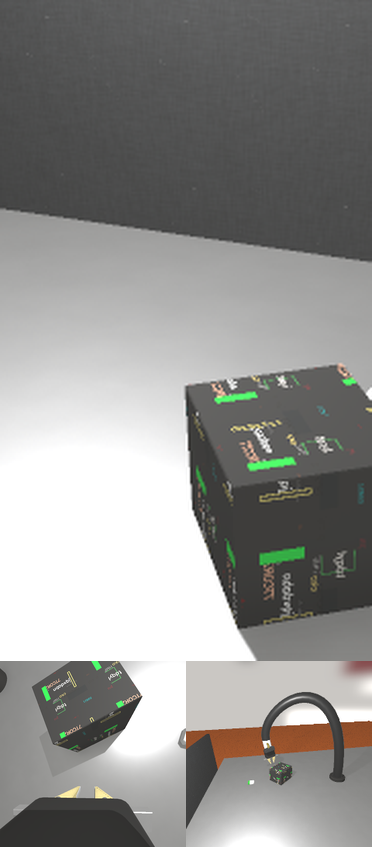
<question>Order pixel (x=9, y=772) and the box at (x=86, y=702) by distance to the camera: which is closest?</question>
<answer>The box at (x=86, y=702)</answer>
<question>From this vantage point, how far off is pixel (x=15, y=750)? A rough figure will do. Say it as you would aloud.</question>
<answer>Eight inches</answer>
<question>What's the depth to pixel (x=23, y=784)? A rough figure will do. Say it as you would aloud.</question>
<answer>Seven inches</answer>
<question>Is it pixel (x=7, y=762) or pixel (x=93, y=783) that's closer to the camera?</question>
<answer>Pixel (x=93, y=783)</answer>
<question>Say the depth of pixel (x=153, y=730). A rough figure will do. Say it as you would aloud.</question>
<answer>Six inches</answer>
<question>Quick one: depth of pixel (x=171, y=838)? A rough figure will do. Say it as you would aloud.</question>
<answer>Five inches</answer>
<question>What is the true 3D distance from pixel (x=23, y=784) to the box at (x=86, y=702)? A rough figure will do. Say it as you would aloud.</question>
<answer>Nine inches</answer>
